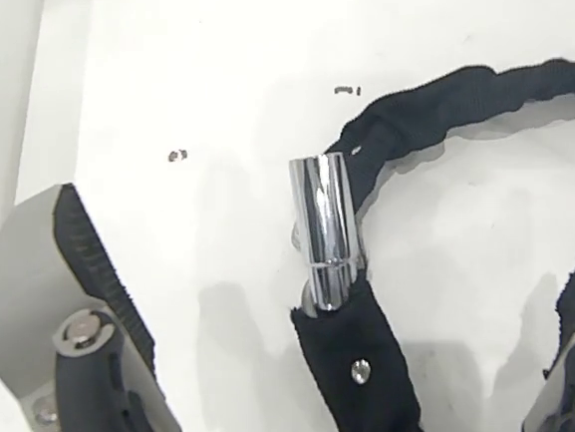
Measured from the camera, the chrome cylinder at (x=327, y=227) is 15 cm away.
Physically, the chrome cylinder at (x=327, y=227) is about 5 cm in length.
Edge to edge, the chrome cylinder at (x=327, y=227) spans 2 cm.
